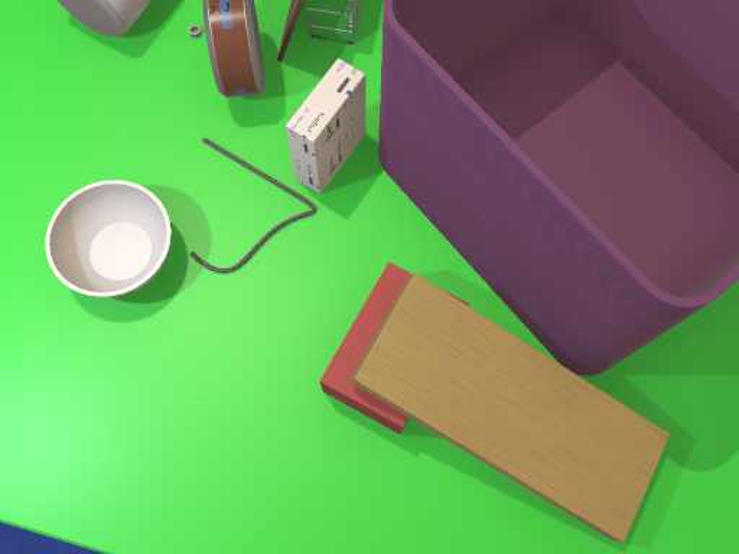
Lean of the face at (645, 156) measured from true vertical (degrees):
90°
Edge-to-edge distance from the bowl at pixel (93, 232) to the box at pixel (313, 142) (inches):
3.9in
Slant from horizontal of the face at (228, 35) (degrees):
31°
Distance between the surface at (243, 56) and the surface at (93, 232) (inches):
7.0in
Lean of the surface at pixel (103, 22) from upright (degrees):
0°
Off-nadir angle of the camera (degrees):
18°
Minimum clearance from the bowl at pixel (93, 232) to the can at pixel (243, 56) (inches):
3.8in
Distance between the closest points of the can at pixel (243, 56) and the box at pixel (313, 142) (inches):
2.2in
